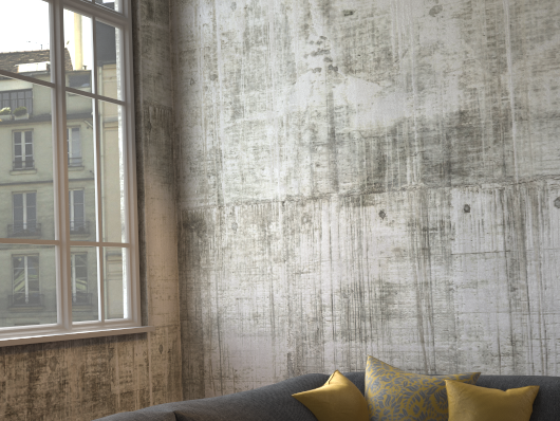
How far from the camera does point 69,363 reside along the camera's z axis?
6.06 m

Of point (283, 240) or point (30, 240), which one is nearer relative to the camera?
point (30, 240)

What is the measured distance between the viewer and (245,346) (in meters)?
6.93

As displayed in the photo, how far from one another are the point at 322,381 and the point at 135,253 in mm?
3263

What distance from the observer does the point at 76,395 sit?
20.0ft

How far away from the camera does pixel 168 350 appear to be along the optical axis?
7055 millimetres

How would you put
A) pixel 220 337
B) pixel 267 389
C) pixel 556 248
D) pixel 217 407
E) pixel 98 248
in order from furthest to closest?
1. pixel 220 337
2. pixel 98 248
3. pixel 556 248
4. pixel 267 389
5. pixel 217 407

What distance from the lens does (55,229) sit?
6.15 m

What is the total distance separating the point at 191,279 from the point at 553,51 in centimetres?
310

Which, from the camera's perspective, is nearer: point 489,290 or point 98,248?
point 489,290

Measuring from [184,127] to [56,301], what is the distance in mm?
1855

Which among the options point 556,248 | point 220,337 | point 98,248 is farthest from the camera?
point 220,337

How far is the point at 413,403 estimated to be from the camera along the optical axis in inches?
139

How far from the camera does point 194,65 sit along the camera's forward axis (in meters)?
7.27

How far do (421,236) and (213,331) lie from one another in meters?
1.79

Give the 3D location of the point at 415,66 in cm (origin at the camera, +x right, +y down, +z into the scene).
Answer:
(93, -98, 643)

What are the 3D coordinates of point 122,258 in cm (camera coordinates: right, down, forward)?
(-114, 35, 675)

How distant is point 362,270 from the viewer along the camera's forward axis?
6520 mm

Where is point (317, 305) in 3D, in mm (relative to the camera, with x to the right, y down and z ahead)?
(268, 677, 6671)

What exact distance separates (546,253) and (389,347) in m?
1.25

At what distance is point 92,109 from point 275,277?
1.76m

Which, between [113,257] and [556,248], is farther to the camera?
[113,257]

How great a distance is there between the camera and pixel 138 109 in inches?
276
